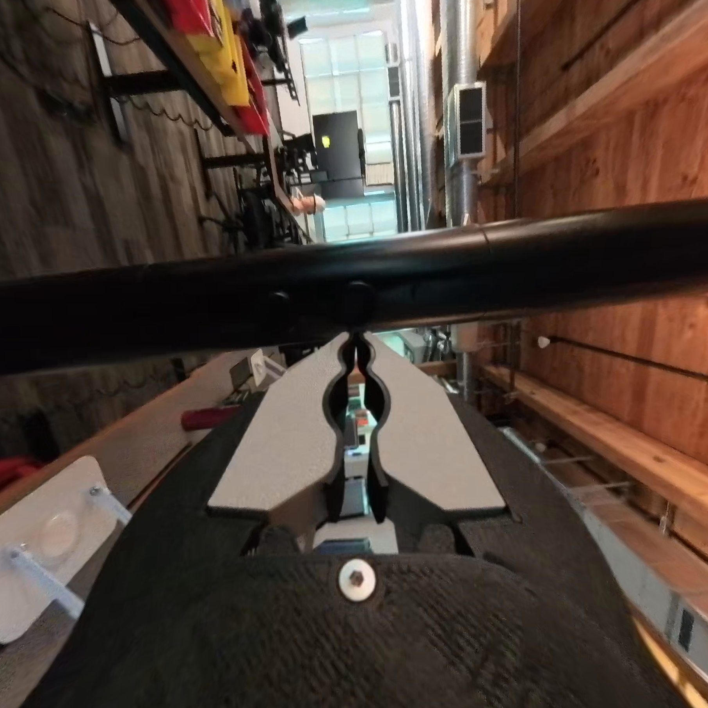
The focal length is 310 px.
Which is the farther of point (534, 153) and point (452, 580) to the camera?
point (534, 153)

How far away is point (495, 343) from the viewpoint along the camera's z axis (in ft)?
14.127

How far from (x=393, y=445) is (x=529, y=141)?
3.893 m

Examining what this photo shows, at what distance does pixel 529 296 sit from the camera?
0.156 meters

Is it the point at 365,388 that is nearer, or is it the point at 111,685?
the point at 111,685

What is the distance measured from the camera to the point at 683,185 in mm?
2050

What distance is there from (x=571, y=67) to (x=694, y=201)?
4139 millimetres

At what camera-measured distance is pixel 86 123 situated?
65.69 inches

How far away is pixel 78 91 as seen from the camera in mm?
1643

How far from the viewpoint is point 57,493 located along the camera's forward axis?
514mm

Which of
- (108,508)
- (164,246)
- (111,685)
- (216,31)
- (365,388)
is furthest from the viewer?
(164,246)

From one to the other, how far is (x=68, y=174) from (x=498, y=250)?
2121mm

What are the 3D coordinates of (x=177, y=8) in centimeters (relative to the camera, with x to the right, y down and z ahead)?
(-55.0, -107.9, 101.9)

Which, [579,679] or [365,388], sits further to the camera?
[365,388]

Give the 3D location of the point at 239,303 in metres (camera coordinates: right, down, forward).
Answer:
(-0.053, -0.023, 0.147)

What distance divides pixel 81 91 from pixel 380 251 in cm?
243.7

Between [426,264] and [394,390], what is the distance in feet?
0.257

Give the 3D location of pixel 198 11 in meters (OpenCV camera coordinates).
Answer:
(-0.533, -1.175, 1.117)

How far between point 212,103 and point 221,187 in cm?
219.4

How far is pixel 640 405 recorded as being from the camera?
2.483 meters

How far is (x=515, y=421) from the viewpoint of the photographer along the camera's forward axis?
4387 mm

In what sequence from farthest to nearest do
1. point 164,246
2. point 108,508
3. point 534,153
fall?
point 534,153 > point 164,246 > point 108,508

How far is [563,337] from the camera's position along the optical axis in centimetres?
334.4
